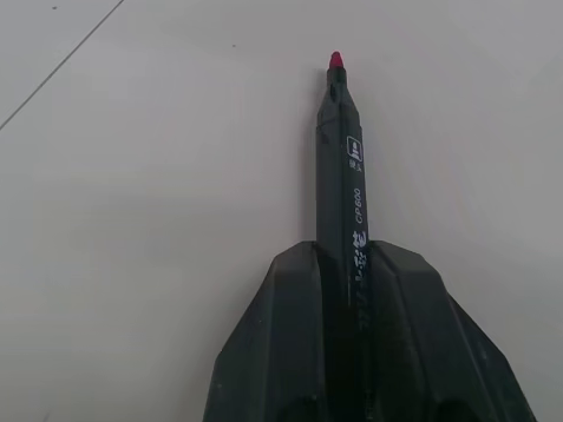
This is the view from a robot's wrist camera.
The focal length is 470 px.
Between the point at (399, 229) and the point at (466, 330), the more distant from the lens is the point at (399, 229).
In camera coordinates, the point at (392, 331) has a depth of 2.7in.
The point at (116, 13) lies at roughly 6.0in from the camera.
The point at (470, 321) lies at roughly 2.7in from the camera.
